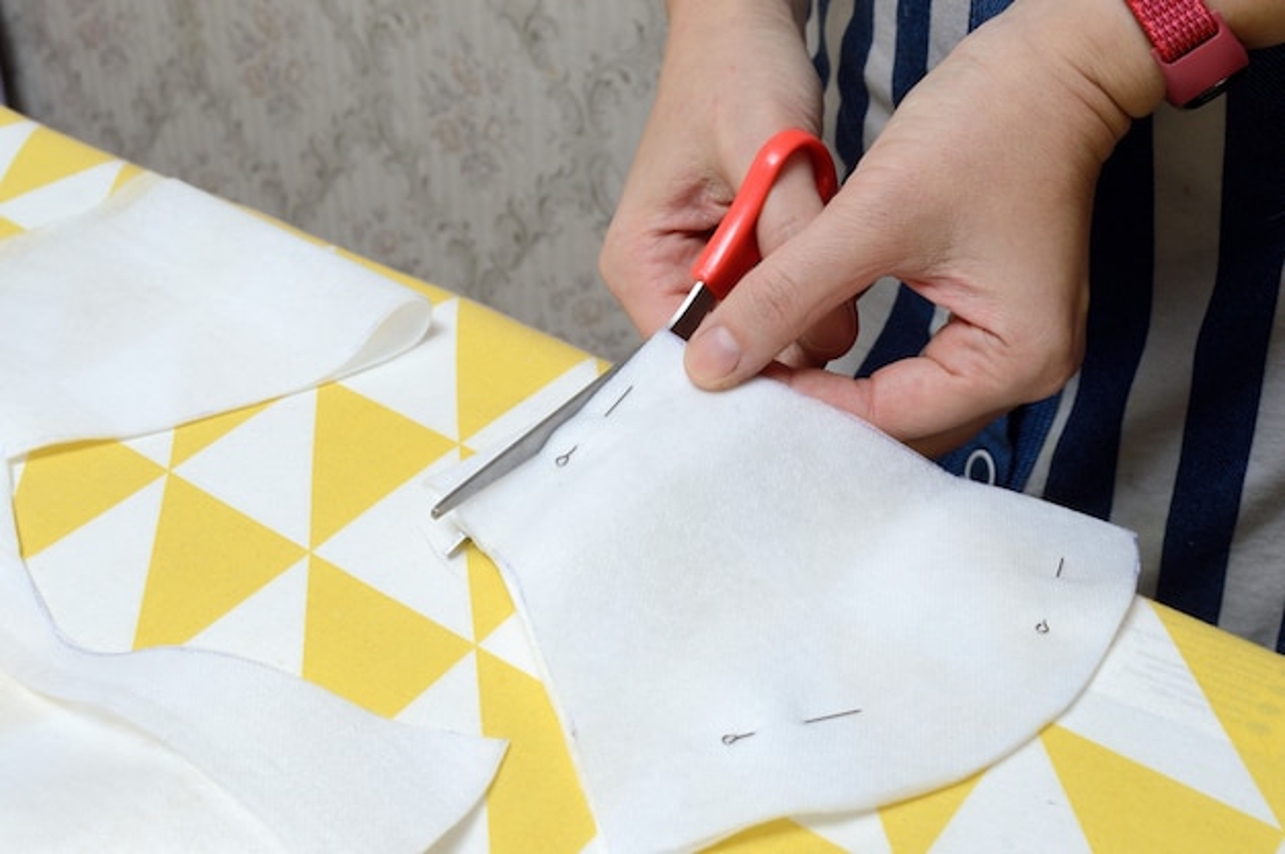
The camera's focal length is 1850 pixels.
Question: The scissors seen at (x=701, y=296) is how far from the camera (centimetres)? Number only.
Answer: 51.0

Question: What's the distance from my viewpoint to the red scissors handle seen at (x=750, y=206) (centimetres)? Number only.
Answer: 50.8

